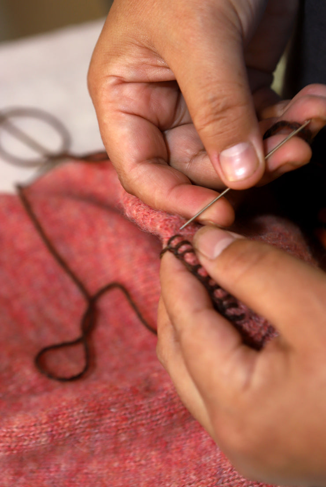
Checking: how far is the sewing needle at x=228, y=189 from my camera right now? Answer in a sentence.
In this image, the depth of the sewing needle at x=228, y=189 is roughly 0.206 meters.
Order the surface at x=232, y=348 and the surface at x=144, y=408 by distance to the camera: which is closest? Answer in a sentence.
From the camera's viewpoint, the closer of the surface at x=232, y=348 and the surface at x=144, y=408 is the surface at x=232, y=348.
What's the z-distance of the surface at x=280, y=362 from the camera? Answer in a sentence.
The z-distance from the camera to the surface at x=280, y=362 is 0.163 meters.
